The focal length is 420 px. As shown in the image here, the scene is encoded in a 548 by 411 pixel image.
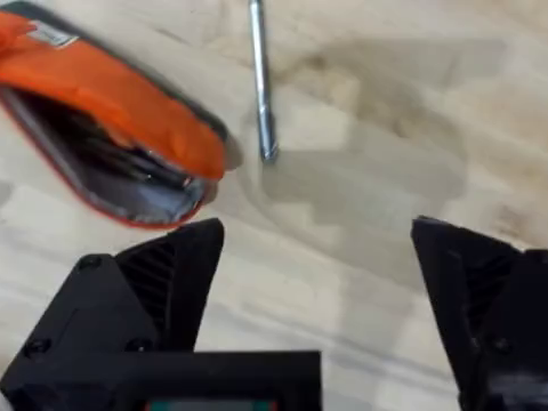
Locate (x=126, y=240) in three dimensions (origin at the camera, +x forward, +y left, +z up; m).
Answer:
(0.433, 0.146, -0.035)

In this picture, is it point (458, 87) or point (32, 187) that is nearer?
point (458, 87)

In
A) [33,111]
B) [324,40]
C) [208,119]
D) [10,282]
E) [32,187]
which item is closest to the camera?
[33,111]

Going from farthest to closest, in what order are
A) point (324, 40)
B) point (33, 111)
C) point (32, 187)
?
point (32, 187), point (324, 40), point (33, 111)

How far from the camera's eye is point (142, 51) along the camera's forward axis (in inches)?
14.91

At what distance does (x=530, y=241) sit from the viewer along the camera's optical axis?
1.326 feet

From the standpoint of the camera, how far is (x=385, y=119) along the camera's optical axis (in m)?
0.380

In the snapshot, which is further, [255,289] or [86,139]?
[255,289]

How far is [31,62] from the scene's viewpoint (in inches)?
11.97

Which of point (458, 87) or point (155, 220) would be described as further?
point (458, 87)

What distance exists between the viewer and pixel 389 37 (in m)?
0.360

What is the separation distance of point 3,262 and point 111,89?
0.248 m

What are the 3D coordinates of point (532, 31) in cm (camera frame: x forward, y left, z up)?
(34.9, -23.0, 15.6)

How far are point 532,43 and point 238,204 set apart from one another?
1.016 feet

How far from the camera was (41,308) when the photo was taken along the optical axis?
0.460 metres

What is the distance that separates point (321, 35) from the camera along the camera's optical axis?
1.194 feet

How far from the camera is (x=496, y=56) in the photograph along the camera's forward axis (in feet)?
1.172

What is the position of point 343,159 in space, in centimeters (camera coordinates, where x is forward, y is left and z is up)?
(39.3, -6.6, 4.4)

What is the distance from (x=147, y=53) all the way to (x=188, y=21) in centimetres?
4.6

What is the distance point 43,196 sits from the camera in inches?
16.69

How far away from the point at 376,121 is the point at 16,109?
28.2 centimetres

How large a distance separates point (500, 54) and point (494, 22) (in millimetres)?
28

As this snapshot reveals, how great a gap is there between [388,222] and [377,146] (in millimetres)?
77
